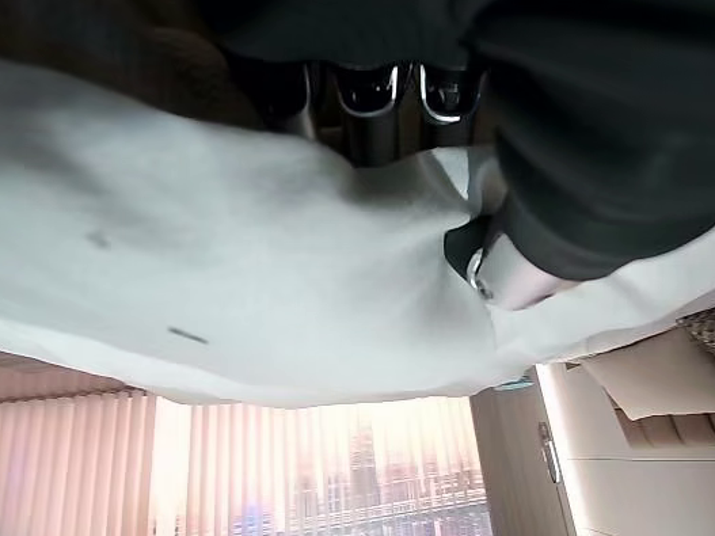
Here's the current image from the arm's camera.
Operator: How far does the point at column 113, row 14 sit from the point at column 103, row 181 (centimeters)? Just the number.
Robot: 3.9
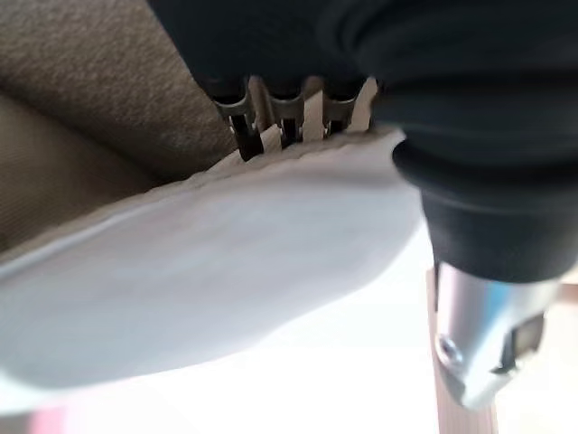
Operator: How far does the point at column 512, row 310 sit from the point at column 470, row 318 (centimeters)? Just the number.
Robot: 2.6
